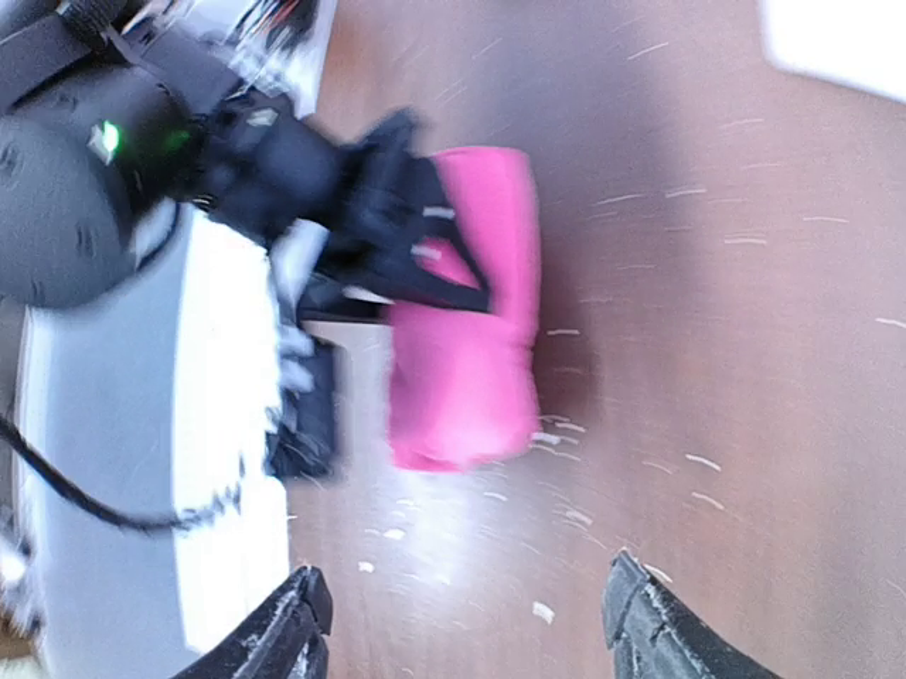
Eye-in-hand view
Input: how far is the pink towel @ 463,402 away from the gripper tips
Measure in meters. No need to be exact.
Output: It's 0.12 m.
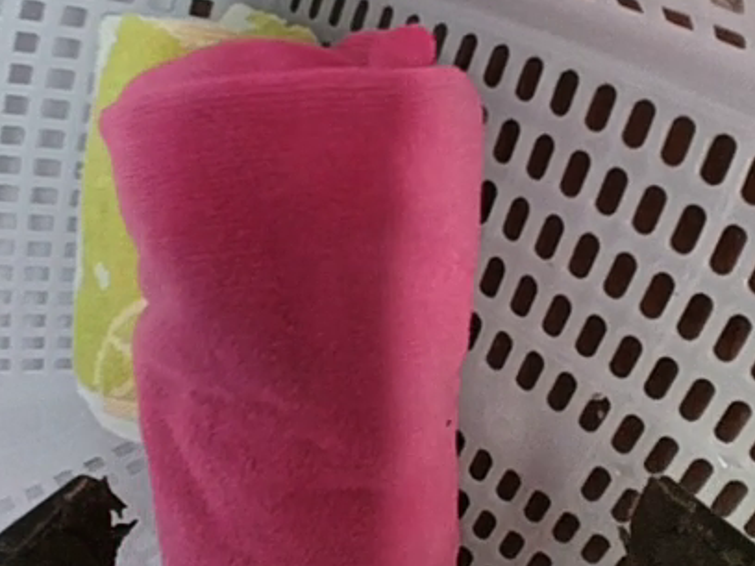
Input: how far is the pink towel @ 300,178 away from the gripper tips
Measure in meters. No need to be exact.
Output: It's 0.06 m.
